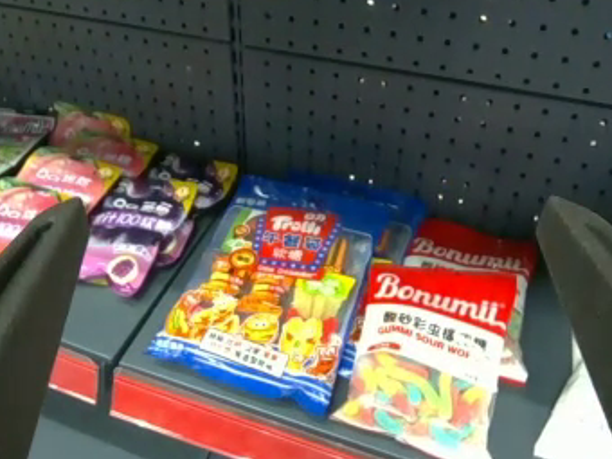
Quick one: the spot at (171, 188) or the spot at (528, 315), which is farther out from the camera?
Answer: The spot at (171, 188)
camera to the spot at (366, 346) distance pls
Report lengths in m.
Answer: 0.493 meters
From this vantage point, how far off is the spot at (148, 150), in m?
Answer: 0.723 meters
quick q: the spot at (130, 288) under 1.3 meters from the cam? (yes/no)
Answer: Yes
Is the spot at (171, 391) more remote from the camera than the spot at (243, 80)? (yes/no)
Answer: No
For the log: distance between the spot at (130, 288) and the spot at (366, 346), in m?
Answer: 0.228 meters
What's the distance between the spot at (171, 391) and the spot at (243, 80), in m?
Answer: 0.338 meters
